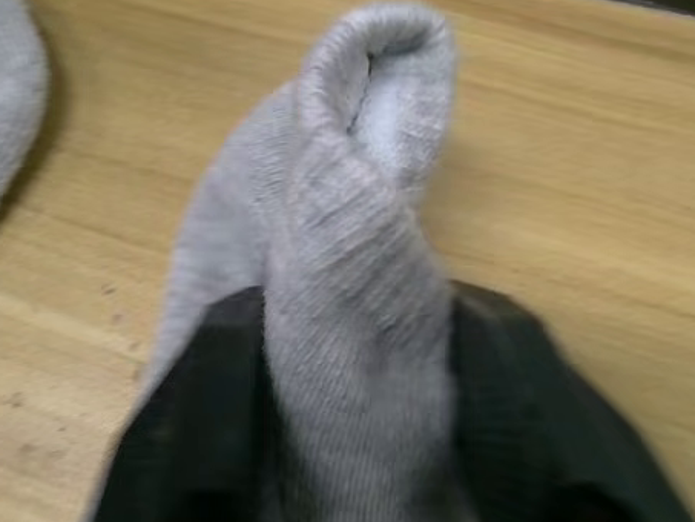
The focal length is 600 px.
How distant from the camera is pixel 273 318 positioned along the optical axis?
0.08 m

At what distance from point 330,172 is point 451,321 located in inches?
1.01

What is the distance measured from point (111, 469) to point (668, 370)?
0.412 ft

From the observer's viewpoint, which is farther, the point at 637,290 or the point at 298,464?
the point at 637,290

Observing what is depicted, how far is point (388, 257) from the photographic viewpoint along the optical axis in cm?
7.4

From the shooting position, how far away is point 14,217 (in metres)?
0.14

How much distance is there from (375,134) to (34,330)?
3.71 inches

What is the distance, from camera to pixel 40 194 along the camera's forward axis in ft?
0.49

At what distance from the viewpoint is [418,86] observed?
0.09 metres

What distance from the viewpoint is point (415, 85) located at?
94mm

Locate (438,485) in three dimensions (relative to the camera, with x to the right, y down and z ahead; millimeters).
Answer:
(12, 29, 80)

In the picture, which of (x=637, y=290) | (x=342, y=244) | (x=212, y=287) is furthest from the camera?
(x=637, y=290)

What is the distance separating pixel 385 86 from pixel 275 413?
0.170 feet

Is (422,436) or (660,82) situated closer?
(422,436)

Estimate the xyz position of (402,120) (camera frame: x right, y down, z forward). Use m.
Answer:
(0.008, -0.021, 0.091)

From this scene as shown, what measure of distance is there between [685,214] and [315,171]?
0.12 meters

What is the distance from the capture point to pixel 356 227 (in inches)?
2.84

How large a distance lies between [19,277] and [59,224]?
0.02 m

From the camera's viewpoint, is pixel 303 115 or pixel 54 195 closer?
pixel 303 115

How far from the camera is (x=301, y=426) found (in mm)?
75

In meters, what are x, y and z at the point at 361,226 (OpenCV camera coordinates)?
(0.002, -0.004, 0.072)

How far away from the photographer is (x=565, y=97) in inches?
6.79

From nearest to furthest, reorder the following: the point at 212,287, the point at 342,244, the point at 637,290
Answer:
1. the point at 342,244
2. the point at 212,287
3. the point at 637,290
